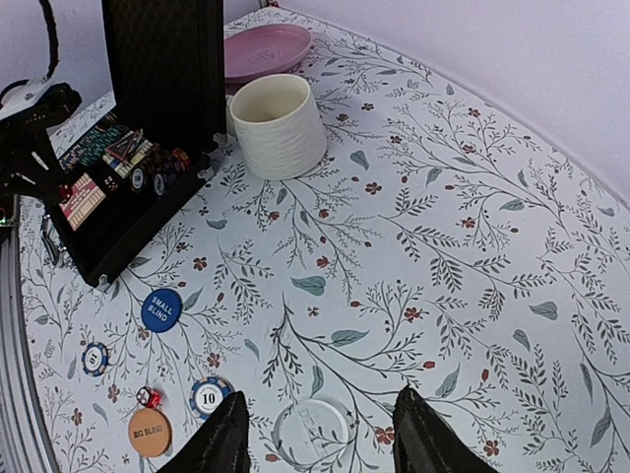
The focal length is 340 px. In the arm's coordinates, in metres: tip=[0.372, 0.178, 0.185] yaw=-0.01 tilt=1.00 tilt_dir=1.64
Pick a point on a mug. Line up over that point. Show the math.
Mug: pixel (277, 135)
Going straight down, the gripper lands at: (348, 415)
Gap right in the picture: about -0.051 m
Gap up in the picture: about 0.248 m
Picture right, in the arm's axes = (cos(yaw), sin(yaw)) = (cos(-0.01), sin(-0.01)) = (1.000, -0.010)
Picture up, in the arm's axes = (-sin(yaw), cos(yaw)) = (0.010, 1.000)
Move = gap right * picture right + gap up * picture up = -0.051 * (1.000, -0.010) + 0.248 * (0.010, 1.000) = (-0.049, 0.249) m
New position = tip + move = (0.372, 0.178) + (-0.049, 0.249) = (0.323, 0.427) m
Length of the move = sqrt((-0.049)^2 + 0.249^2) = 0.254 m
Lined up already (within 0.02 m)? 0.254 >= 0.02, so no
